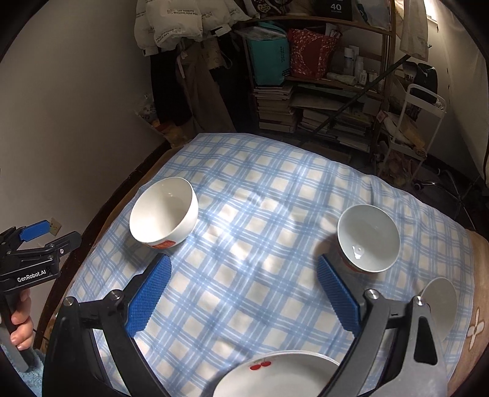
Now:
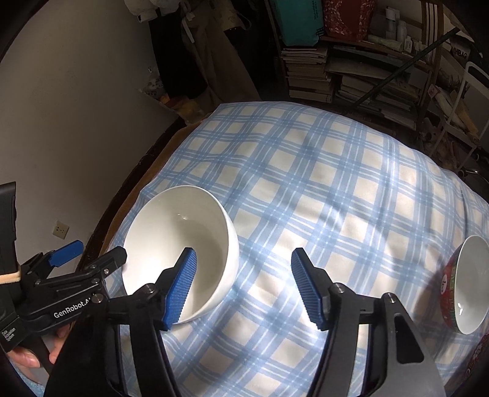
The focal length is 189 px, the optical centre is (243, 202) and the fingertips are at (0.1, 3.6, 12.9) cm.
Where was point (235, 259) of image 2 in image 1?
[194, 217]
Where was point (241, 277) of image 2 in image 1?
[198, 229]
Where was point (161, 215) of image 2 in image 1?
[156, 195]
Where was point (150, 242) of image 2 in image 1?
[147, 211]
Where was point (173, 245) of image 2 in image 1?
[161, 214]
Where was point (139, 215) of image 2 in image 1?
[140, 198]
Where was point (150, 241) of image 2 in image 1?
[148, 211]
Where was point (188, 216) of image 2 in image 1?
[173, 194]
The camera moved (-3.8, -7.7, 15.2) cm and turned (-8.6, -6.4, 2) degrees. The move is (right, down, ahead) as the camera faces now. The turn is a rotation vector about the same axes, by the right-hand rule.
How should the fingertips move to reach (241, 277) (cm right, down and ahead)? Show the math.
In image 1: (198, 229)
Lens distortion: small
With the camera's turn undone = (198, 229) rotated by (8.6, 6.4, -2) degrees = (221, 201)
Disparity in y = 201 - 277 = -76 px
Pixels from centre = 201 - 202 = -1 px
Depth = (focal length × move down - pixels from centre × move ahead) / disparity = (189 × (-7.7) - (-1) × 15.2) / (-76) = (-1455.3 - (-15.2)) / (-76) = -1440.1 / (-76) = 18.9 cm
Right of the camera ≈ -0.2 cm
Down from the camera ≈ 7.9 cm
From the fingertips = (right, down, depth) - fingertips = (-0.2, 7.9, 18.9) - (0.1, 3.6, 12.9) = (-0.3, 4.3, 6.0) cm
If I closed now, would that point be between the fingertips? no
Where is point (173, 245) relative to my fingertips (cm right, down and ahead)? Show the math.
In image 1: (161, 214)
Lens distortion: small
With the camera's turn undone = (161, 214) rotated by (8.6, 6.4, -2) degrees = (185, 188)
Disparity in y = 188 - 245 = -57 px
Pixels from centre = 188 - 202 = -14 px
Depth = (focal length × move down - pixels from centre × move ahead) / disparity = (189 × (-7.7) - (-14) × 15.2) / (-57) = (-1455.3 - (-212.8)) / (-57) = -1242.5 / (-57) = 21.8 cm
Right of the camera ≈ -8.7 cm
Down from the camera ≈ 5.4 cm
From the fingertips = (right, down, depth) - fingertips = (-8.7, 5.4, 21.8) - (0.1, 3.6, 12.9) = (-8.8, 1.8, 8.9) cm
If I closed now, would that point be between the fingertips? no
